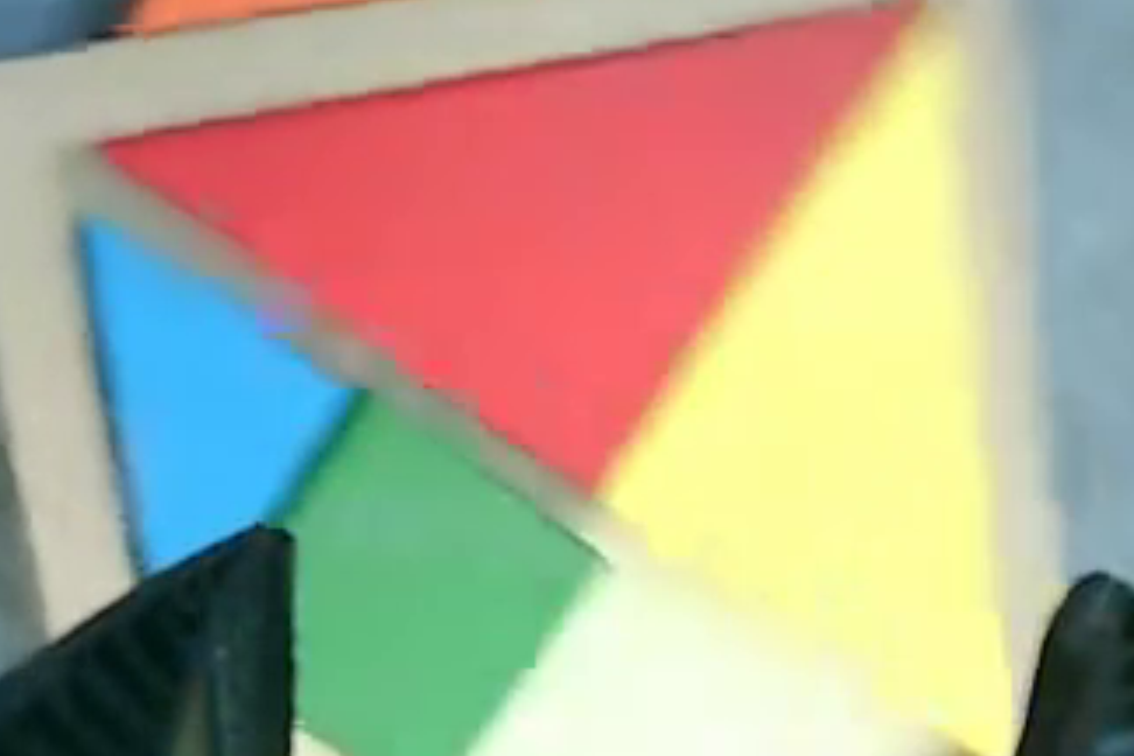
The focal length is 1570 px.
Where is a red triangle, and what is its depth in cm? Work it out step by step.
Position in the image: (533, 232)
Opposite edges: (511, 73), (584, 483)
Size in the image = √((584 - 511)² + (483 - 73)²) = 416 px
Real size ≈ 4.7 cm
Distance from the camera = focal length × real size / size in the image = 1570 × 4.7 / 416 = 17.7 cm
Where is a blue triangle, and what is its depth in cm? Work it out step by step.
Position in the image: (222, 414)
Opposite edges: (107, 399), (303, 359)
Size in the image = √((303 - 107)² + (399 - 359)²) = 200 px
Real size ≈ 2.1 cm
Distance from the camera = focal length × real size / size in the image = 1570 × 2.1 / 200 = 16.5 cm
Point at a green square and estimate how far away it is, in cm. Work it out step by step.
Position in the image: (442, 575)
Opposite edges: (312, 733), (485, 474)
Size in the image = √((485 - 312)² + (733 - 474)²) = 311 px
Real size ≈ 3.4 cm
Distance from the camera = focal length × real size / size in the image = 1570 × 3.4 / 311 = 17.2 cm
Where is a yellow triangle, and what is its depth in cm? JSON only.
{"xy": [806, 467], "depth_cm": 18.7}
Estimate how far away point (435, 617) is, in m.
0.177
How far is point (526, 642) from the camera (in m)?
0.180
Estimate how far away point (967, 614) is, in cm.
19.6
